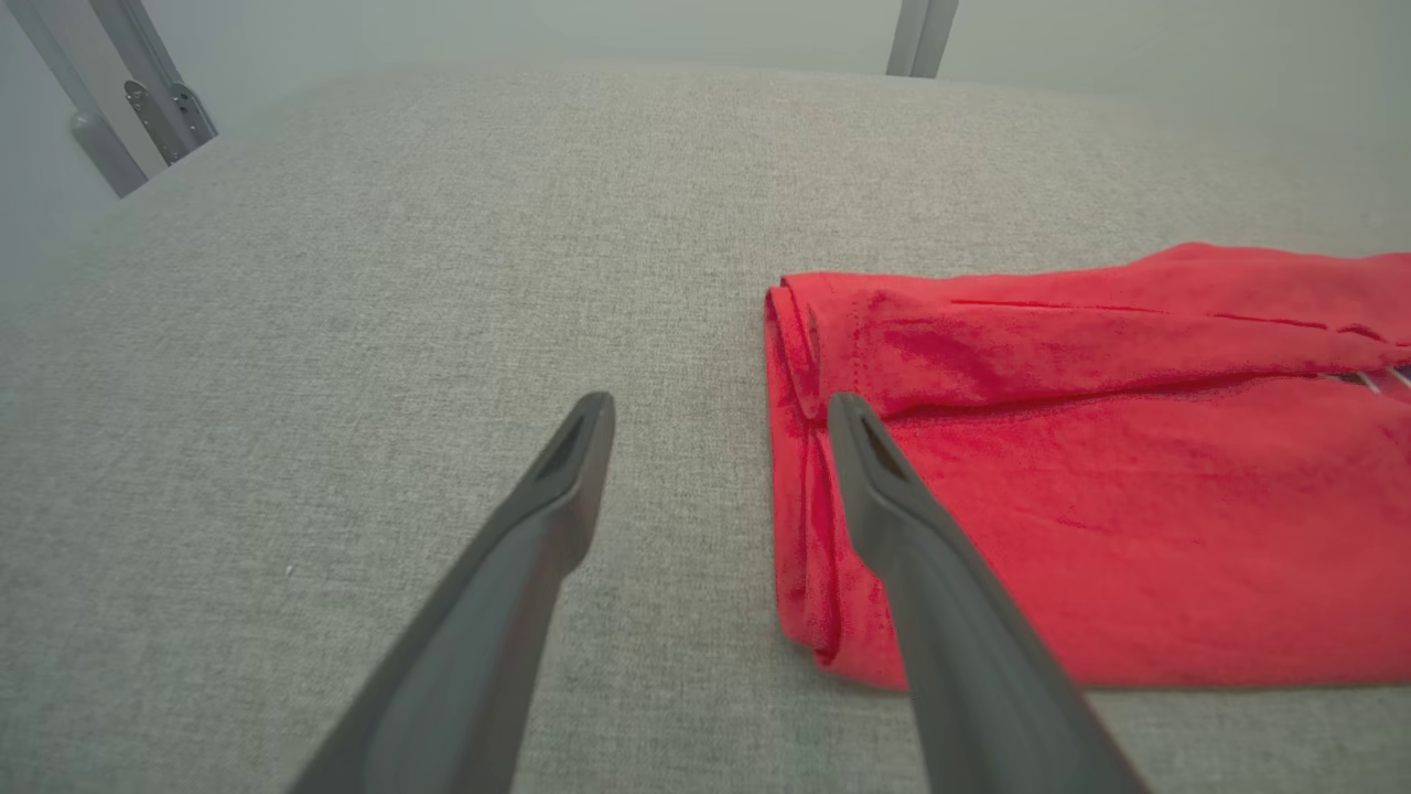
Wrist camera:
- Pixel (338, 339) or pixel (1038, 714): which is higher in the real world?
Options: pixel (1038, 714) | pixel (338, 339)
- pixel (1038, 714)
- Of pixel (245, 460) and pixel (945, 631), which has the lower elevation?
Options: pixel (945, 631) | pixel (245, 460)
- pixel (245, 460)
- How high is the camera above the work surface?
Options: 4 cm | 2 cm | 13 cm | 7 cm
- 13 cm
